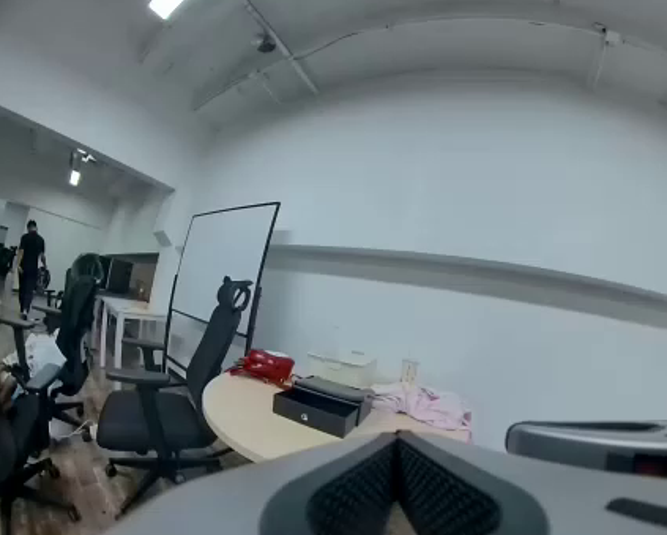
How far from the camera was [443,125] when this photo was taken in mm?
1400

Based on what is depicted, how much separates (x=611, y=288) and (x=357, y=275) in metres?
1.528

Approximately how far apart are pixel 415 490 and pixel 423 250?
126.2 centimetres

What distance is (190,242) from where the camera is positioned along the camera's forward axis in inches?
87.50

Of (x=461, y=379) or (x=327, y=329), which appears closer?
(x=461, y=379)

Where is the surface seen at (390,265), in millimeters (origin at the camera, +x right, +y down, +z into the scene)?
(349, -16, 1459)

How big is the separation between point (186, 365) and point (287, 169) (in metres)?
2.021

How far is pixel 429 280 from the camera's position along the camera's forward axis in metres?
1.305

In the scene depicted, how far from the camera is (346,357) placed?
3.919ft

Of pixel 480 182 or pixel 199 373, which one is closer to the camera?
pixel 199 373

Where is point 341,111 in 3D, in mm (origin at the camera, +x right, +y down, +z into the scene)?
(16, -1316, 1921)

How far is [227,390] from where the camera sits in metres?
0.745

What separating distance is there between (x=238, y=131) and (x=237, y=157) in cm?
46.4

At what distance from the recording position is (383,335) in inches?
53.45

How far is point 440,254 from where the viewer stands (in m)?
1.180

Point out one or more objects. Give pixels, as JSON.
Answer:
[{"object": "drawer box", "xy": [320, 407]}]

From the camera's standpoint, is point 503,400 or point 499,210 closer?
point 503,400

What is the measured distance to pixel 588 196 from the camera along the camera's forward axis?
837 mm
